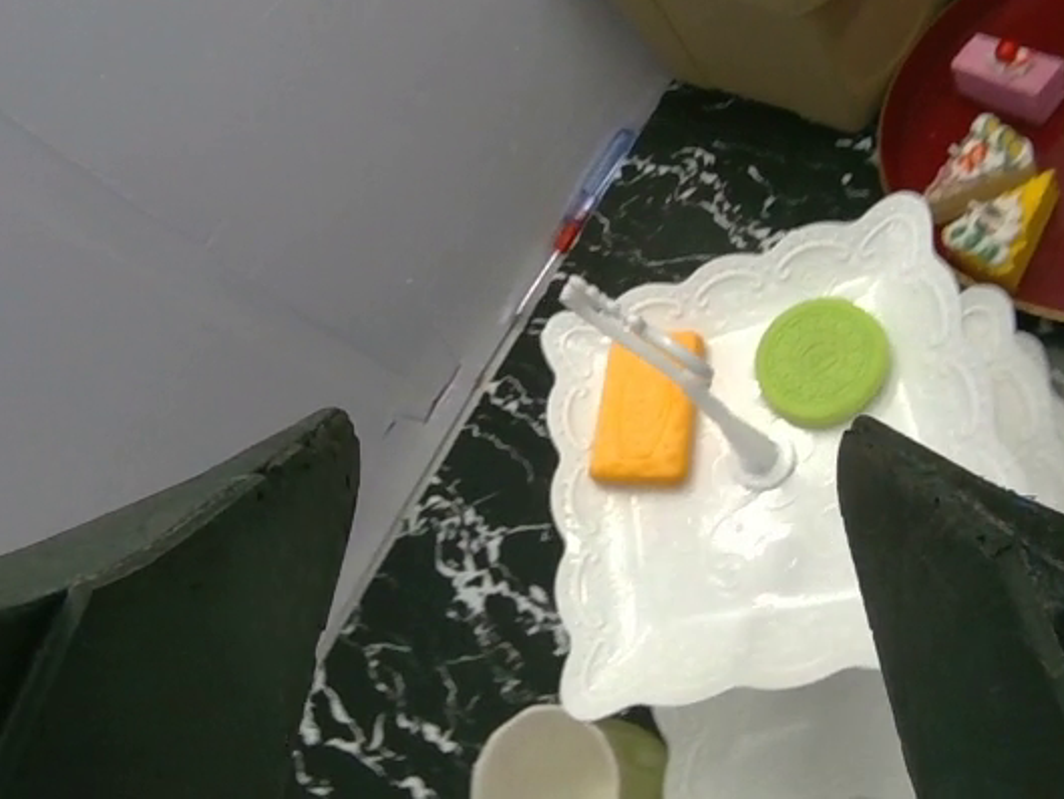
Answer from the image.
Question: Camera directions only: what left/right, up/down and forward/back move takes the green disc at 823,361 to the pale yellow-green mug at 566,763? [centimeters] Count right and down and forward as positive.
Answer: -9.1, +21.6, +16.9

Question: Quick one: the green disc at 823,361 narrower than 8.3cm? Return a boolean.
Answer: true

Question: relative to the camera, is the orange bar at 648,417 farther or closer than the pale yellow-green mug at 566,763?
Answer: closer

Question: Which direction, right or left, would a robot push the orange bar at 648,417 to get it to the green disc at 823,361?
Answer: right

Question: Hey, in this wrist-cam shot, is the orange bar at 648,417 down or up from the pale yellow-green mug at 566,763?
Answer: up

